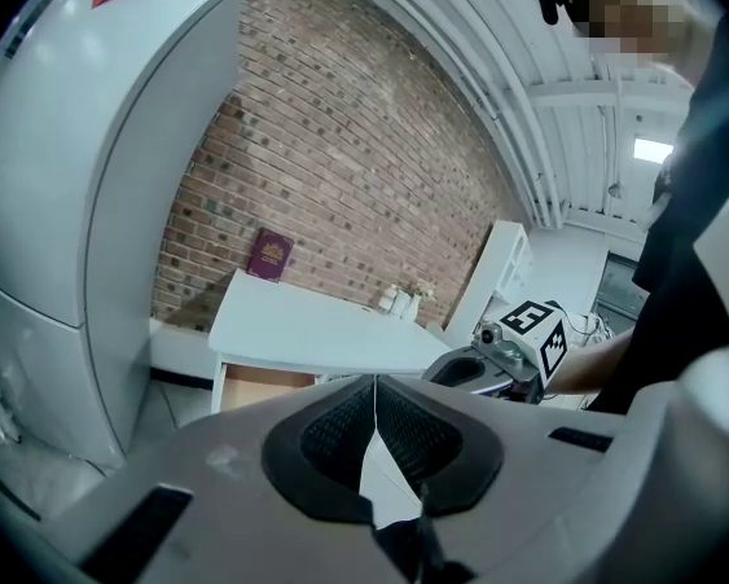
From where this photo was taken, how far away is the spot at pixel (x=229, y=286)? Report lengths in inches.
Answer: 24.6 inches
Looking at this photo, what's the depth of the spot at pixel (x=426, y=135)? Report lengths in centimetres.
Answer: 100.9 centimetres
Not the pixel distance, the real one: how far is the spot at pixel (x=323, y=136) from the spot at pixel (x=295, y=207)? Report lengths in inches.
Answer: 14.8 inches
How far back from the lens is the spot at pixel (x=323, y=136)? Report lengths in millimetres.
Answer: 770 millimetres
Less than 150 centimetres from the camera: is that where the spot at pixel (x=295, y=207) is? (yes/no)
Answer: yes
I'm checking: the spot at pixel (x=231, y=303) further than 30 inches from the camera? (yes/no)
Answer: no
